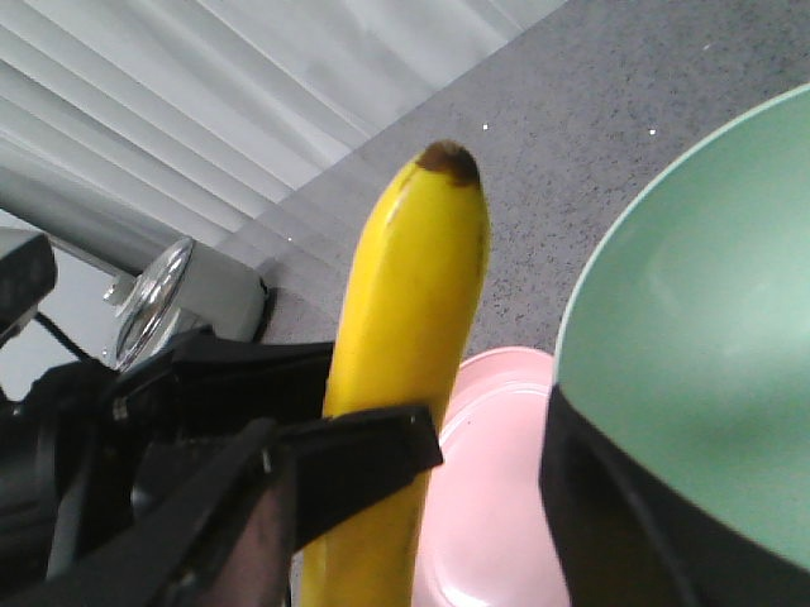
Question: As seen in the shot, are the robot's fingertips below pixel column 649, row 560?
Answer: no

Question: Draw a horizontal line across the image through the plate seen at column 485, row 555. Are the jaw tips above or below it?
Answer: above

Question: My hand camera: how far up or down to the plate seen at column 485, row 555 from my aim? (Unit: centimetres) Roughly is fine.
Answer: 21 down

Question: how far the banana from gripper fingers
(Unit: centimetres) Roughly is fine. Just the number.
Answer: 5

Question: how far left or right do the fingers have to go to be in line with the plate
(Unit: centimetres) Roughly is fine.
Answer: 5 to the right

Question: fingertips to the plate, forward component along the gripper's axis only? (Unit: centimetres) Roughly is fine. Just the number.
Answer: 20

